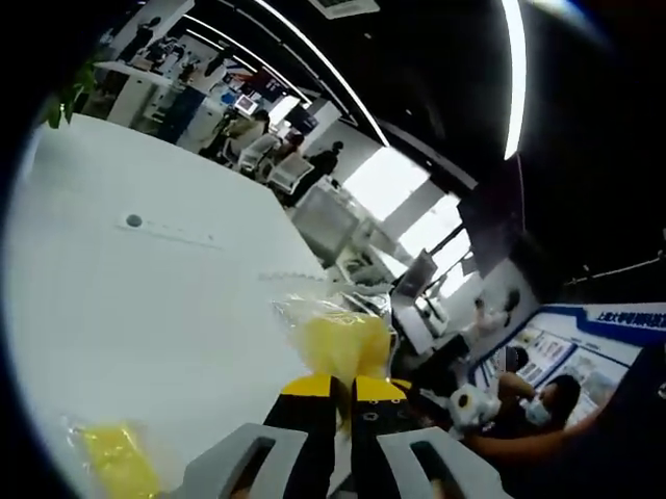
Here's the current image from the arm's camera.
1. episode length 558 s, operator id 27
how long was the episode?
The episode was 558 s long.
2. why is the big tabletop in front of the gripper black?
It isn't, it's white.
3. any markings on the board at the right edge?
Yes, there's a line of Chinese characters along its top.
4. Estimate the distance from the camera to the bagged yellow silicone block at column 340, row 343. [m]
0.113 metres
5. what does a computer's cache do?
It keeps frequently used data close by so it can be read faster.
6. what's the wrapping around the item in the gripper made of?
It looks like thin clear plastic.
